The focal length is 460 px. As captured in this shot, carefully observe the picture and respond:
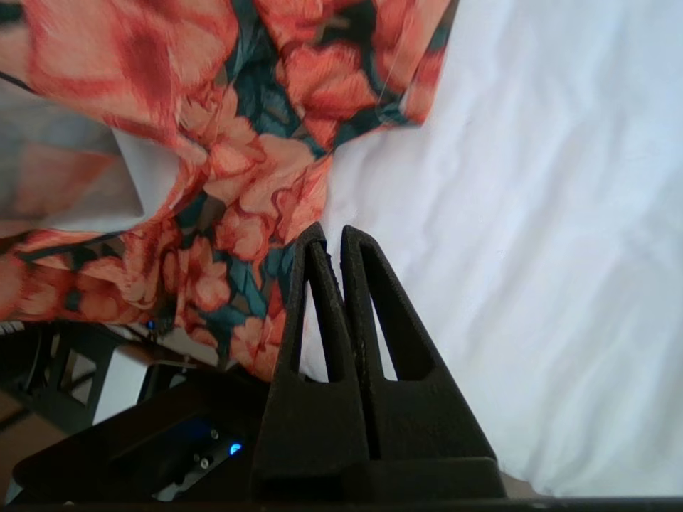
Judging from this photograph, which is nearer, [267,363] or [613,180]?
[613,180]

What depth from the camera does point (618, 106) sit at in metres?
0.295

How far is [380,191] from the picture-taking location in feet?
1.231

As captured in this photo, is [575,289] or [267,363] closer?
[575,289]

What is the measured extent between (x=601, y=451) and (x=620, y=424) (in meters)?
0.028

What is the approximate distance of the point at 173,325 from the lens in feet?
1.848

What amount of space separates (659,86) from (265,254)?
1.021 ft

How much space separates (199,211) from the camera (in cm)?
41.8

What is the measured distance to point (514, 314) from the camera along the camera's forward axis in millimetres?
365

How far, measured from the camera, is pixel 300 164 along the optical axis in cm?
36.1

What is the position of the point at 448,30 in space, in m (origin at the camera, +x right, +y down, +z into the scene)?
(0.070, -0.149, 0.310)

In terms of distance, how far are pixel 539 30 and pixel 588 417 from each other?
28.3cm

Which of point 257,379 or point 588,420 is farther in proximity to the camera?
point 257,379

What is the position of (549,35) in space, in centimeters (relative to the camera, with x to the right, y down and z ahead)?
(12.8, -13.6, 29.4)

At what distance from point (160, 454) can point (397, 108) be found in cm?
36.1

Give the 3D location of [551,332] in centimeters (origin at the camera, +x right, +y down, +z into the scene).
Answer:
(15.7, 5.8, 35.8)

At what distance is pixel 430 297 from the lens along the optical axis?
388 millimetres

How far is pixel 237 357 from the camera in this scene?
504 mm

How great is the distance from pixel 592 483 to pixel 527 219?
214 mm

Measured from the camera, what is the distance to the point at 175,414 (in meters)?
0.433

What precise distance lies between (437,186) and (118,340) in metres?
0.427
